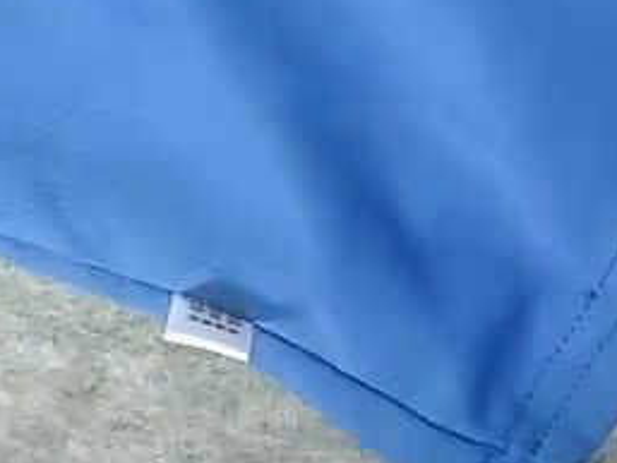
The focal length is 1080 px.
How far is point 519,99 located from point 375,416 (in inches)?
2.71

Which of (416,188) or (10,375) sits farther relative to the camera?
(10,375)

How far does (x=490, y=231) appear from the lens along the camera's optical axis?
18.9 cm

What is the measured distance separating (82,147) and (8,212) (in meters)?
0.020

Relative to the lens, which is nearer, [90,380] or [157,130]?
[157,130]

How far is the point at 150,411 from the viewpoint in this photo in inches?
8.65

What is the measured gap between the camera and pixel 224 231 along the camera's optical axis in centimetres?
20.0

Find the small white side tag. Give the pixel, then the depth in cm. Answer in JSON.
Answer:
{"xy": [210, 327], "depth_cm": 20.7}

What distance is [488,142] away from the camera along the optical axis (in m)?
0.183

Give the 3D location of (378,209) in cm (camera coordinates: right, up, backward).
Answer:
(1.2, 0.4, -19.2)

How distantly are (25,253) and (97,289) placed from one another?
0.56 inches

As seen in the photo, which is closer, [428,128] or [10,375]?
[428,128]

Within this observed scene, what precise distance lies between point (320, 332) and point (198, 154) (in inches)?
1.55

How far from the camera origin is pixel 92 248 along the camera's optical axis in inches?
8.13

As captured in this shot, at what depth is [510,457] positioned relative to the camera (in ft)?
0.678

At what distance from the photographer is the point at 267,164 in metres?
0.193

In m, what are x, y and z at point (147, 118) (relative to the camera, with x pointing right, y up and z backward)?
(-0.027, 0.019, -0.194)

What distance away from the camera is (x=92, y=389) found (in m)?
0.220
